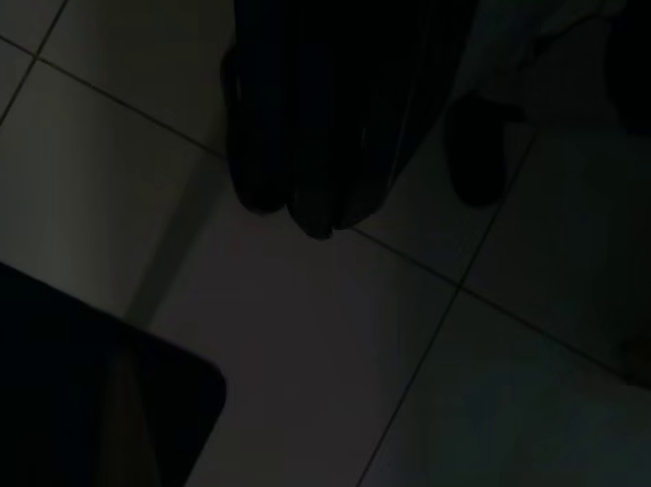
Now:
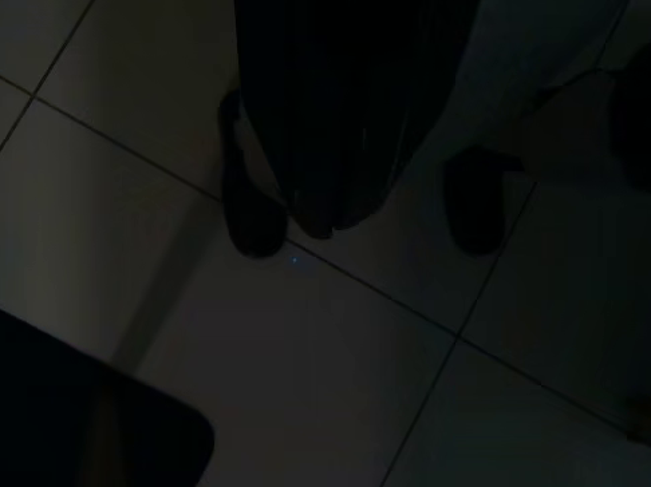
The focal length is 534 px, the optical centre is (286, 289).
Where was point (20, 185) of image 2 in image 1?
[29, 147]
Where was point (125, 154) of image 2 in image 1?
[130, 114]
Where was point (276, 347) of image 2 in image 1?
[283, 300]
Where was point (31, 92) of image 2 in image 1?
[34, 53]
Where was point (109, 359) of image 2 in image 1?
[122, 315]
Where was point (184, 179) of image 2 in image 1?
[189, 138]
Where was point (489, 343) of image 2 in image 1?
[490, 292]
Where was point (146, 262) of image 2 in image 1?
[155, 221]
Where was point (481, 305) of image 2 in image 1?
[482, 256]
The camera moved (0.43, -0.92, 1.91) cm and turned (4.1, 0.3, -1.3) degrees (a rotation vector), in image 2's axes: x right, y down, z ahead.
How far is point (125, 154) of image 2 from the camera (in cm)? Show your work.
Same point in image 1: (130, 114)
Lens distortion: small
Corrected for the turn = (130, 114) rotated by (-4.1, -0.3, 1.3) degrees = (134, 152)
Disparity in x = 134 - 125 = 9 px, too small to triangulate
Depth by eye ≈ 61.8 cm
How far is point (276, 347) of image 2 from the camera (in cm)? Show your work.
Same point in image 1: (283, 300)
Lens distortion: small
Corrected for the turn = (283, 300) rotated by (-4.1, -0.3, 1.3) degrees = (280, 338)
Disparity in y = 338 - 347 = -9 px, too small to triangulate
Depth by eye ≈ 63.9 cm
